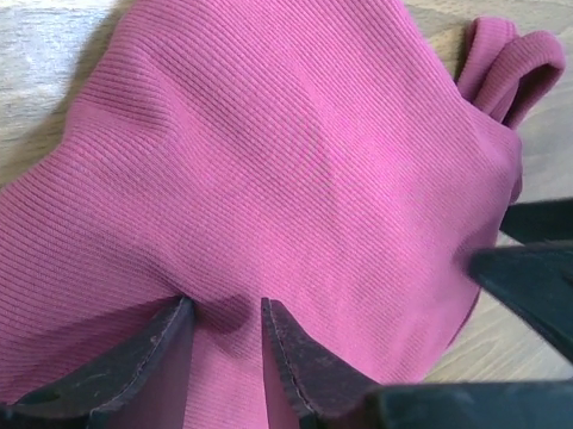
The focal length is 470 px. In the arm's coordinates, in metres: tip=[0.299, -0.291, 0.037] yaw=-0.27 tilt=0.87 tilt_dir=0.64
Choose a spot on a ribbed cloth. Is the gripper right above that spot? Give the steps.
Ribbed cloth: pixel (272, 141)
Spot straight below the gripper: (224, 305)
Gap right in the picture: about 0.016 m
Gap up in the picture: about 0.051 m
Picture right, in the arm's axes = (cos(yaw), sin(yaw)) = (cos(-0.27), sin(-0.27)) = (0.964, -0.267)
Picture up, in the arm's axes = (-sin(yaw), cos(yaw)) = (0.267, 0.964)
Move = gap right * picture right + gap up * picture up = 0.016 * (0.964, -0.267) + 0.051 * (0.267, 0.964) = (0.029, 0.045) m
New position = tip + move = (0.299, -0.291) + (0.029, 0.045) = (0.328, -0.246) m
Distance to move = sqrt(0.029^2 + 0.045^2) = 0.054 m
Lined up (within 0.02 m)? 0.054 >= 0.02, so no
